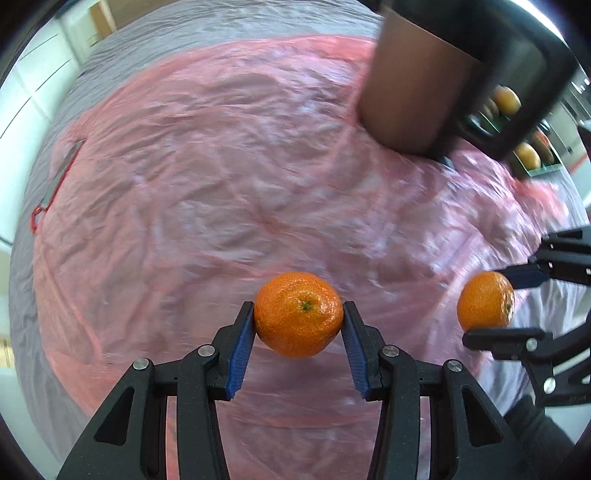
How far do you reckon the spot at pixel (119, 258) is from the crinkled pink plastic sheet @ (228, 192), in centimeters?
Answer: approximately 12.4 cm
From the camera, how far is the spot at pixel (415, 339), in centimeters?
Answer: approximately 14.1 cm
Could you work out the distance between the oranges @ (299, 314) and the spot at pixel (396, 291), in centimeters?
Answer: approximately 9.7 cm
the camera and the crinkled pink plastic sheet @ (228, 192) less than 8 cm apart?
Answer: no
